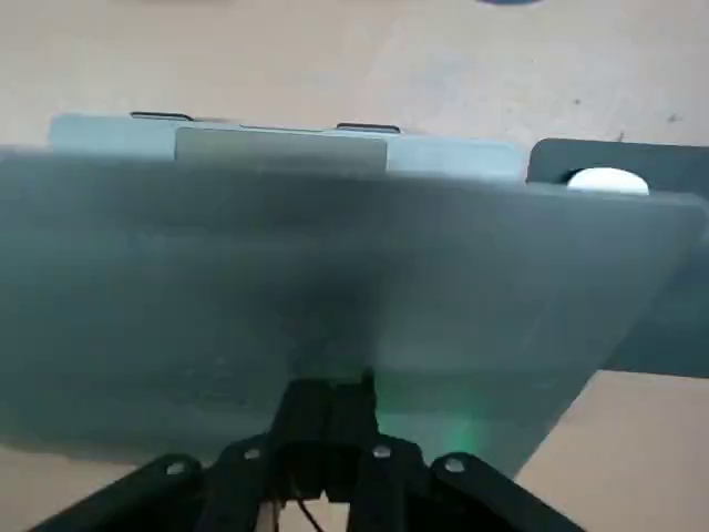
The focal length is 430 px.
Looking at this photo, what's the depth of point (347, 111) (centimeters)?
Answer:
Measured from the camera, point (347, 111) is 29 cm away.
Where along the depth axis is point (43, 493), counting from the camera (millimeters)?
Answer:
Relative to the camera, point (43, 493) sits at a depth of 401 mm.
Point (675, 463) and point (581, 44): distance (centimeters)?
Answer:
The straight-line distance between point (675, 463) and point (581, 44) is 33 cm.
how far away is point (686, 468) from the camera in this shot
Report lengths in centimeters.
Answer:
Point (686, 468) lies at roughly 34 cm from the camera.
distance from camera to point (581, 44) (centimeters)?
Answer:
Point (581, 44) sits 27 cm from the camera.
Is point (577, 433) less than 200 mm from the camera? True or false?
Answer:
False
